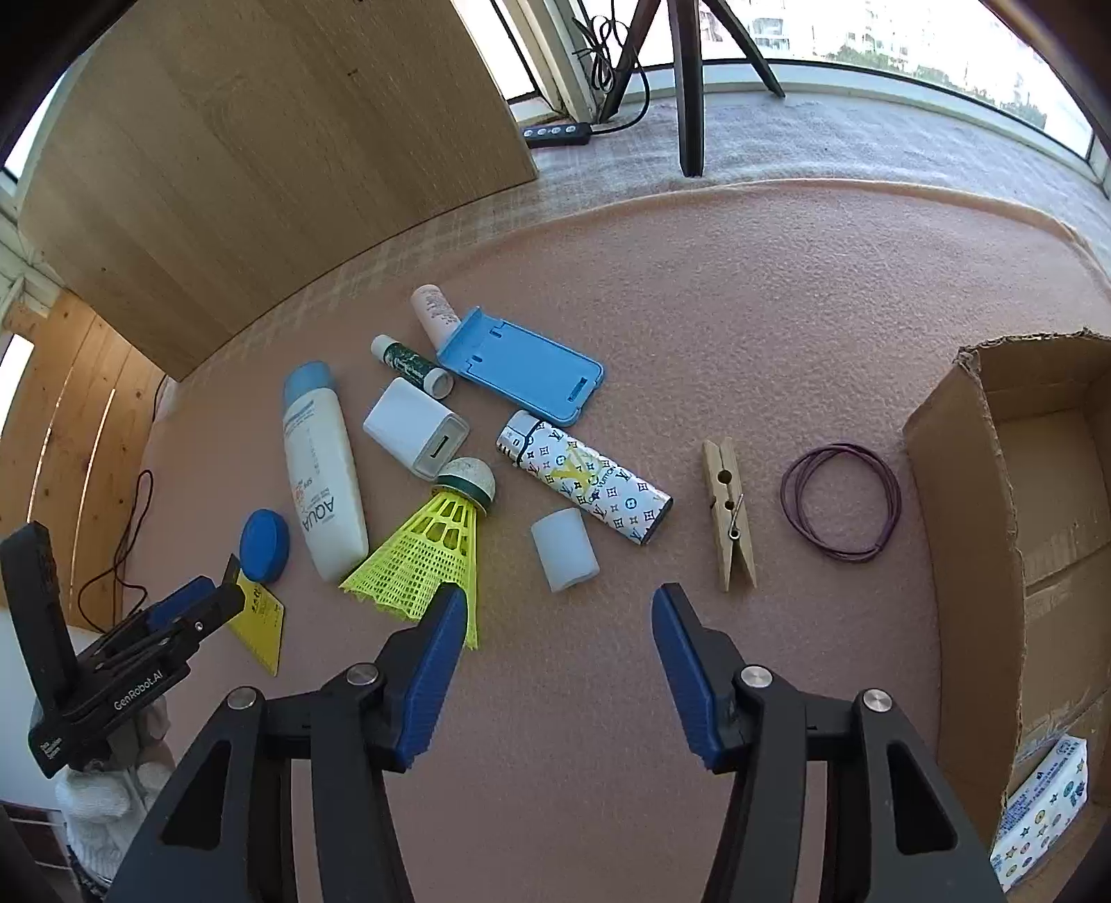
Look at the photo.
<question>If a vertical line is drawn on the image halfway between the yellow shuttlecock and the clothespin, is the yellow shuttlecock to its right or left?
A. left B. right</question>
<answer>A</answer>
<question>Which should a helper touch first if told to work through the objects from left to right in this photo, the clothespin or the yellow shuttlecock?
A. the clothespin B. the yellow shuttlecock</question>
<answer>B</answer>
